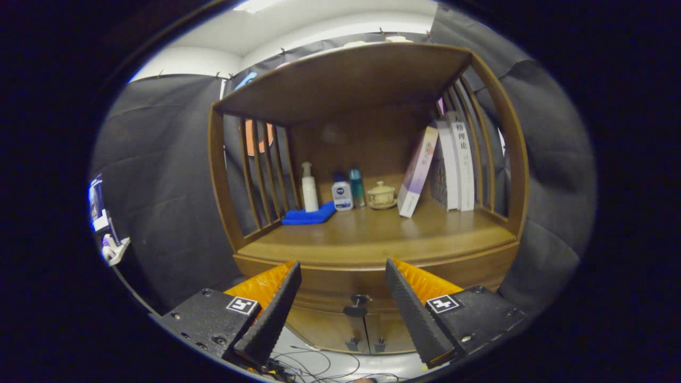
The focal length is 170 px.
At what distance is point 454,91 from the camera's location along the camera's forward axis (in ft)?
0.892

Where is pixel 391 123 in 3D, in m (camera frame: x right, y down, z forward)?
(0.149, -0.261, 0.500)

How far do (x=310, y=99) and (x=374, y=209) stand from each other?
15.90 inches

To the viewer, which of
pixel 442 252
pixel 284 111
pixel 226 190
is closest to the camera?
pixel 442 252

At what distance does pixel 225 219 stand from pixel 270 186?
21.0 centimetres

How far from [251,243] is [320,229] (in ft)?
0.576

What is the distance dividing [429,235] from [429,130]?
26.1 cm

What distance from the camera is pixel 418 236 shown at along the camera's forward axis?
279mm

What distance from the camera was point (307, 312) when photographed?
9.81 inches

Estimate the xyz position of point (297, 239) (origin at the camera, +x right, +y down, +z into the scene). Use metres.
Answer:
(-0.106, 0.117, 0.358)

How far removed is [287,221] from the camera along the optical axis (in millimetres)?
473

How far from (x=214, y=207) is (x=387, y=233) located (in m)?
1.134

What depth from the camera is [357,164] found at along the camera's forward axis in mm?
558

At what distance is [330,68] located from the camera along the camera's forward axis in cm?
23.5

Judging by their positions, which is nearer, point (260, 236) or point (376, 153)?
point (260, 236)

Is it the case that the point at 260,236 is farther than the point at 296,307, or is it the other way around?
the point at 260,236

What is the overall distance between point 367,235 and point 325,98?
403mm

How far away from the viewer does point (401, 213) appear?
384mm

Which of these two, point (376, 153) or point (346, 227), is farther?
point (376, 153)

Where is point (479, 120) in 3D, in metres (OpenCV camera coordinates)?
(0.266, -0.167, 0.227)

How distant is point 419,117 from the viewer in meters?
0.469

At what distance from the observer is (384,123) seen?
0.505 meters

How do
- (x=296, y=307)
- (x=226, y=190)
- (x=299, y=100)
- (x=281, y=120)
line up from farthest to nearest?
(x=281, y=120)
(x=299, y=100)
(x=226, y=190)
(x=296, y=307)
